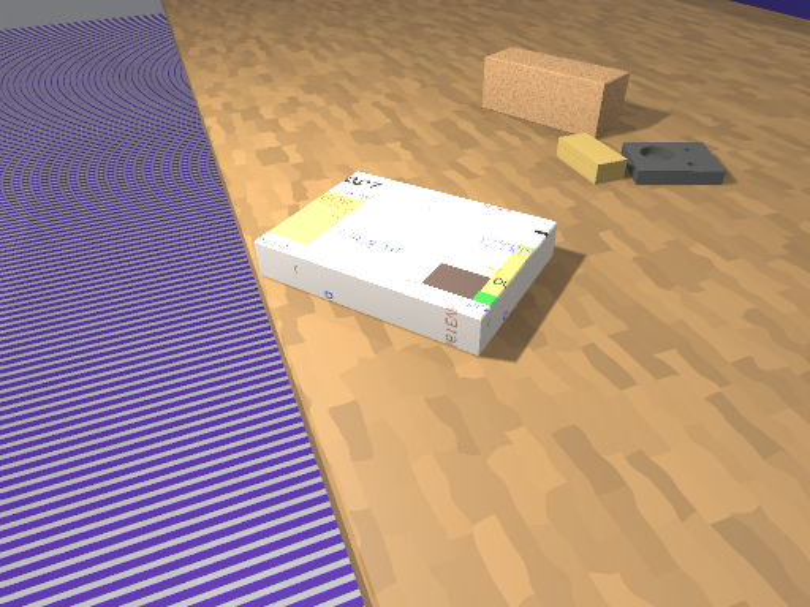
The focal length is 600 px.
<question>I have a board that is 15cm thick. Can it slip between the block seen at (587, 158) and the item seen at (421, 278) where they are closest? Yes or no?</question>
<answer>No.</answer>
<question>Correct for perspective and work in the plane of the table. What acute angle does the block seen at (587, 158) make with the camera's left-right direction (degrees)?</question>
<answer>71 degrees.</answer>
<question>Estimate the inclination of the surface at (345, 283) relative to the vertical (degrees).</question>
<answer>0 degrees.</answer>
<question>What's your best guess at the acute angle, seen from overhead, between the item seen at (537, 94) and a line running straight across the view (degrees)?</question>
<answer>44 degrees.</answer>
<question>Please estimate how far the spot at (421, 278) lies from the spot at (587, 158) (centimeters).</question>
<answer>20cm.</answer>
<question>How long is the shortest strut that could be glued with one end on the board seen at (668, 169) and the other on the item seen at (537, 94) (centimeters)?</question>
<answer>3cm.</answer>
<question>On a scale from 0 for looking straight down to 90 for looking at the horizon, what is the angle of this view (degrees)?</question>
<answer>52 degrees.</answer>
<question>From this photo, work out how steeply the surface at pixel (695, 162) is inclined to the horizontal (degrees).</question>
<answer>1 degree.</answer>
